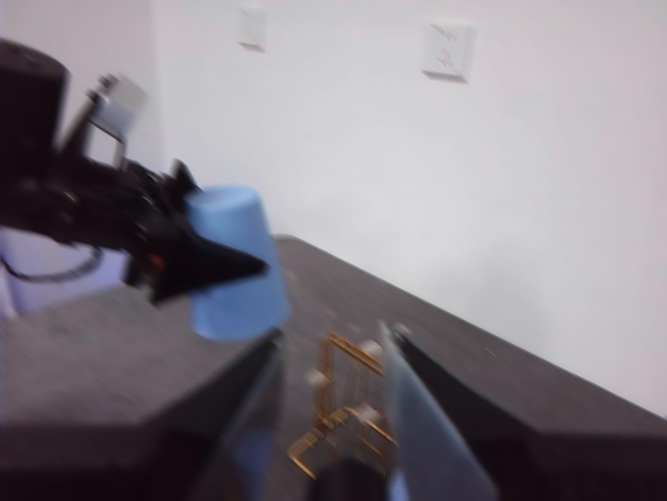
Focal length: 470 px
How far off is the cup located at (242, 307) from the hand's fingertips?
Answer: 23.9 cm.
